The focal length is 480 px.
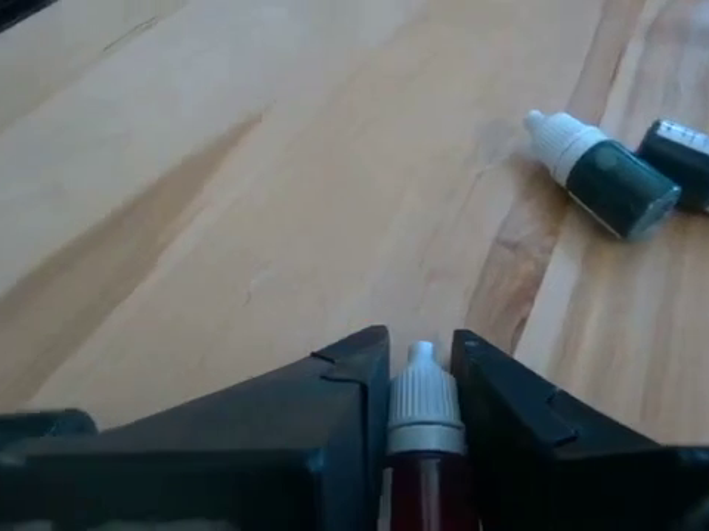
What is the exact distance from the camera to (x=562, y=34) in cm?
15.9

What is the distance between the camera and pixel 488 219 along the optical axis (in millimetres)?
120

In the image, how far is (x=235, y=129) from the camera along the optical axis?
138mm

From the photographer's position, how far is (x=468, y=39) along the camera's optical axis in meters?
0.159

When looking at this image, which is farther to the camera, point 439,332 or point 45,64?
point 45,64

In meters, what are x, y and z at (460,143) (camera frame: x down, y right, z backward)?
(-0.034, 0.030, -0.133)

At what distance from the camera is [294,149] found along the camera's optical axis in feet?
0.438

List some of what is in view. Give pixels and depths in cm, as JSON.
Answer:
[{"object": "food coloring bottle", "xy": [418, 428], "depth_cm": 8.1}]

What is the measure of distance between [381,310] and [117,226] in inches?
2.71

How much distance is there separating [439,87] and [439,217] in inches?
1.97

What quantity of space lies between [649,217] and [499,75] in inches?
2.57

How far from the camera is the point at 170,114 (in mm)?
142

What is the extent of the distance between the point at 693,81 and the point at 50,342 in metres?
0.193

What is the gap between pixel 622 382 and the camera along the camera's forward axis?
0.097 metres

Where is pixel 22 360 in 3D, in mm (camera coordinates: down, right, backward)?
(20, -69, -104)

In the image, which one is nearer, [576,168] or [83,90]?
[576,168]

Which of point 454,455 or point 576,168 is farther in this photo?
point 576,168

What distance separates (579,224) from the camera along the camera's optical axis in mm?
118
